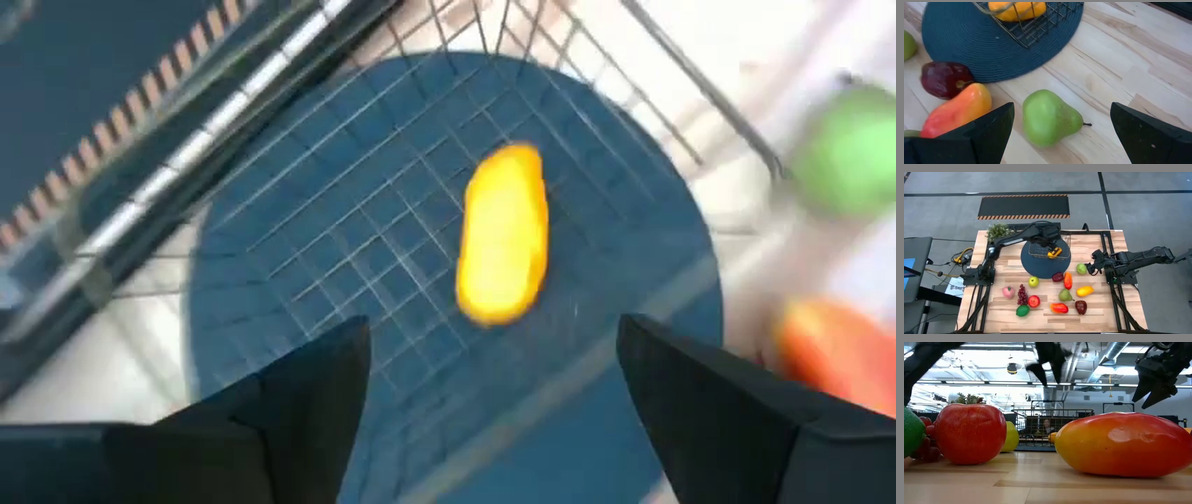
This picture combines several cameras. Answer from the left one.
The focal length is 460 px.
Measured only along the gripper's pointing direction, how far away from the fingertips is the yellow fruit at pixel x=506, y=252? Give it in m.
Approximately 0.172 m

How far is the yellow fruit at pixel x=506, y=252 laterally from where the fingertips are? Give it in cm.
Right by 2.3 cm

